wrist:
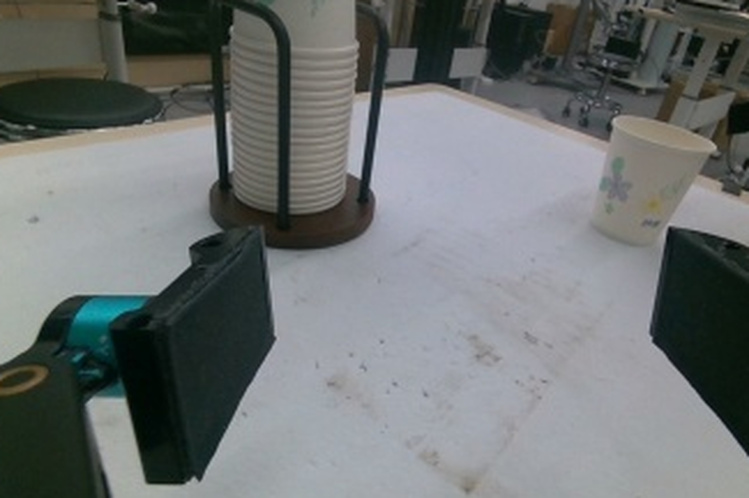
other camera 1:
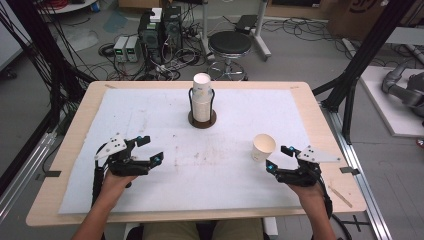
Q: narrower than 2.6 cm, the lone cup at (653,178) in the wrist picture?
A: No.
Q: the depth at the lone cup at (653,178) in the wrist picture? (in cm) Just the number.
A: 34.7
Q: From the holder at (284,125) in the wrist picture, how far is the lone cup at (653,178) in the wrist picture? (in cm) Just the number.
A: 24.9
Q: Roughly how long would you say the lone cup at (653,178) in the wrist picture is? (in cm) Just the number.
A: 9.8
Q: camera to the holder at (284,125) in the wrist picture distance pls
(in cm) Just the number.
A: 26.2
